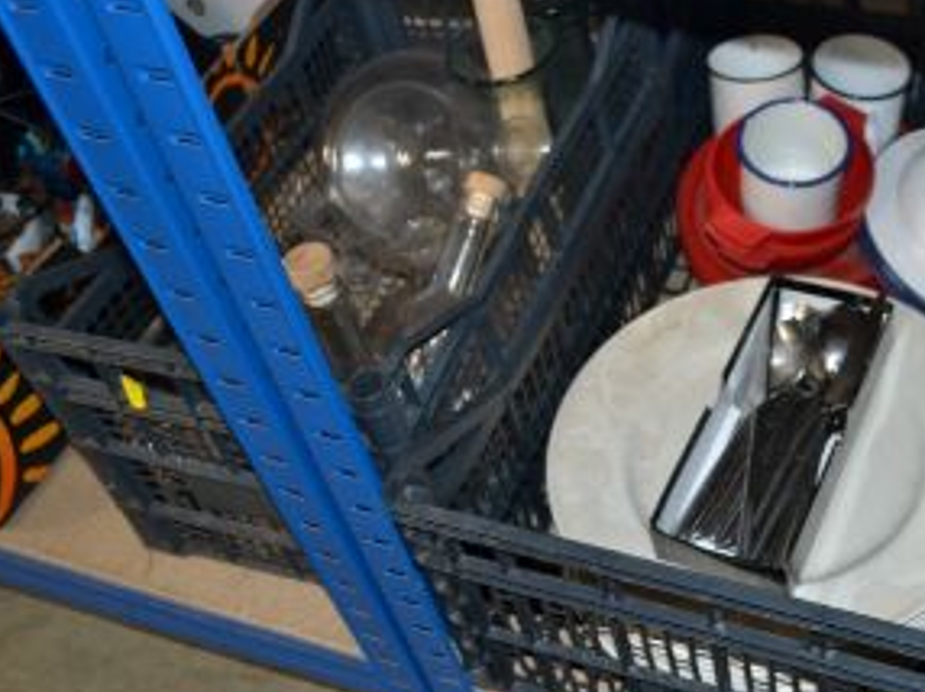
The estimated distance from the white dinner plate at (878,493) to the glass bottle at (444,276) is 0.30 metres.
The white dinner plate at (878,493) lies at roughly 1.22 metres from the camera.
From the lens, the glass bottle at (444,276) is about 1.27 metres away.
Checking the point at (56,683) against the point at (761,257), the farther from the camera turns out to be the point at (56,683).
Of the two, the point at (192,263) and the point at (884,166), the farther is the point at (884,166).
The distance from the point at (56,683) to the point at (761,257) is 0.73 metres.
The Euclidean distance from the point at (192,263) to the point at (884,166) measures 0.52 metres.
